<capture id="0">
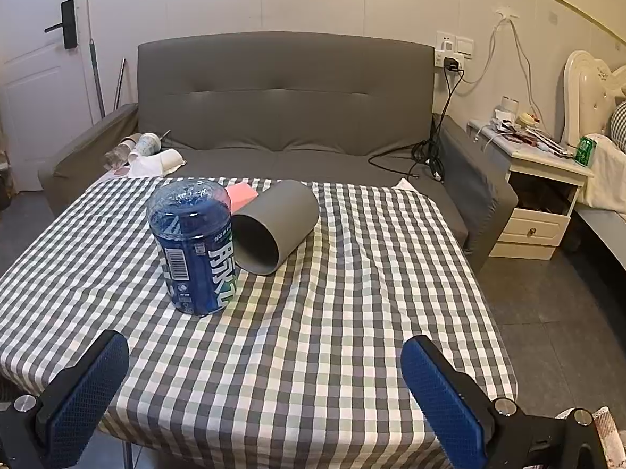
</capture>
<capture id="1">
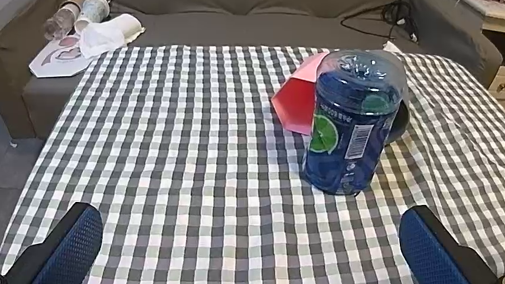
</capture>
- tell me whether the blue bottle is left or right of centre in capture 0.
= left
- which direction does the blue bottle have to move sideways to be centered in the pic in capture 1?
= left
